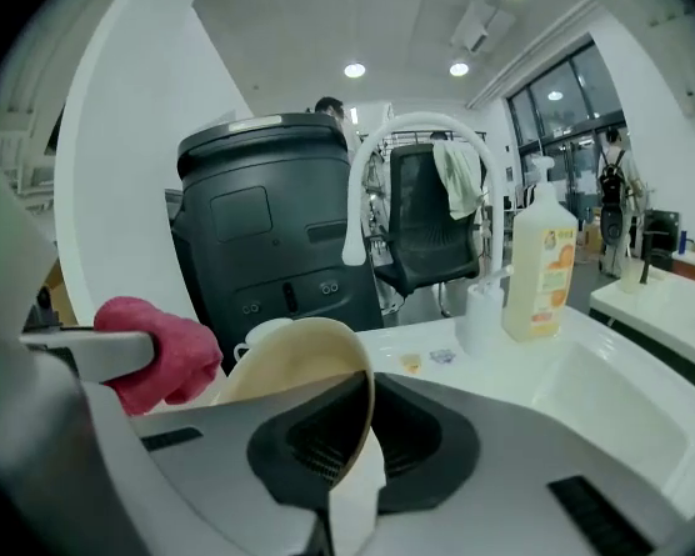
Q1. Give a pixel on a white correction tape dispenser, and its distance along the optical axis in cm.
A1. I can't spot any white correction tape dispenser.

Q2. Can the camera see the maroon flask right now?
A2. No

